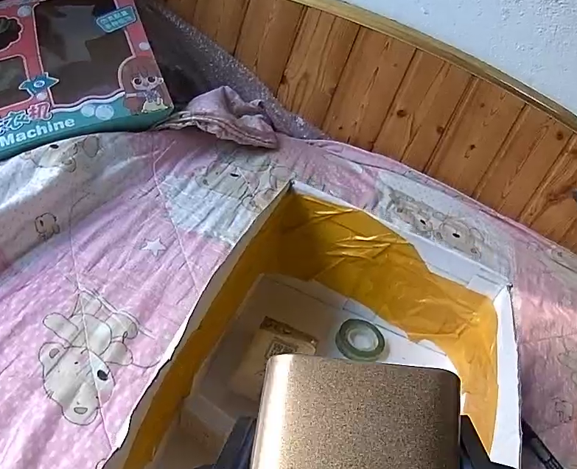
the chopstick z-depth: Not in this picture.
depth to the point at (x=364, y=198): 64.9 centimeters.
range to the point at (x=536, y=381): 45.4 centimeters.
